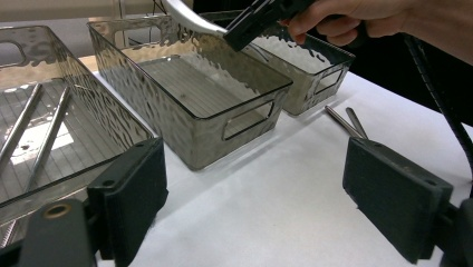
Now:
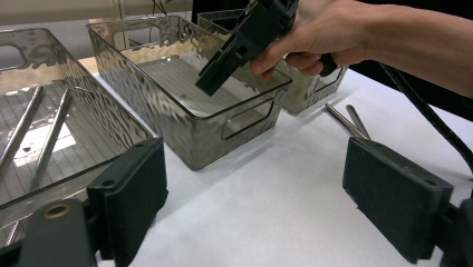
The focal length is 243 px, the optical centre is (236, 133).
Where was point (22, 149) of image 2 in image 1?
[21, 147]
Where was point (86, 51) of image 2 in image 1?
[86, 50]
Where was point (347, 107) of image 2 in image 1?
[347, 109]
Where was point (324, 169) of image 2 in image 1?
[323, 171]
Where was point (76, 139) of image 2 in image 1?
[75, 138]
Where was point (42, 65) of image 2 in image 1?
[42, 62]
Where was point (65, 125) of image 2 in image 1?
[64, 123]
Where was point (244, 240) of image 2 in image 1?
[243, 242]
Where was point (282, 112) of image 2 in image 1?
[282, 114]
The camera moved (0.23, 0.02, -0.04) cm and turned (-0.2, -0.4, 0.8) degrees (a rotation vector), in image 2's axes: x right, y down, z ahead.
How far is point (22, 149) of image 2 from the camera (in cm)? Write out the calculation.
In image 1: (21, 147)
Lens distortion: small
Without the rotation = (21, 147) rotated by (0.2, 0.4, -0.8) degrees = (24, 149)
Disparity in x = 24 - 22 = 2 px, too small to triangulate
Depth by eye ≈ 25.2 cm
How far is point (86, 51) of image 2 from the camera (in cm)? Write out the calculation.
In image 1: (86, 50)
Lens distortion: small
Without the rotation = (86, 50) rotated by (0.2, 0.4, -0.8) degrees = (87, 51)
Disparity in x = 87 - 86 = 1 px, too small to triangulate
Depth by eye ≈ 136.1 cm
